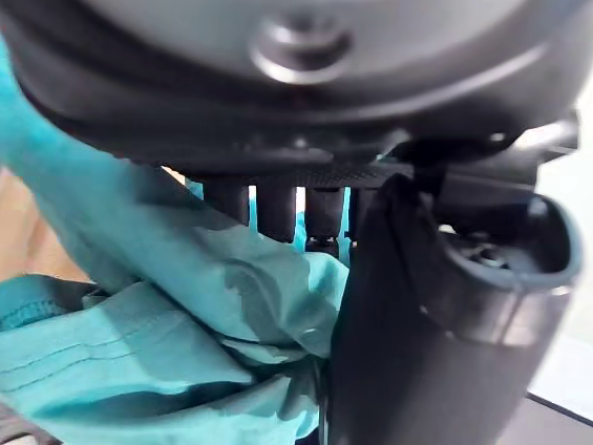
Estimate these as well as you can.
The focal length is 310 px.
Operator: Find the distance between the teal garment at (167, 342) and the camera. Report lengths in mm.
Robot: I'd say 87 millimetres.
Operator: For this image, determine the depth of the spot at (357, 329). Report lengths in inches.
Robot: Around 2.5 inches.
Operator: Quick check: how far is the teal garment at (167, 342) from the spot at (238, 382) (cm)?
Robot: Somewhere around 2.3 centimetres.
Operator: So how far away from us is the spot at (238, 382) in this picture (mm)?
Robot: 88 millimetres.
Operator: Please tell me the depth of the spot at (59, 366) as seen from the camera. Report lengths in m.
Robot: Looks like 0.079 metres.
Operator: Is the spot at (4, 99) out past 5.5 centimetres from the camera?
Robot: yes
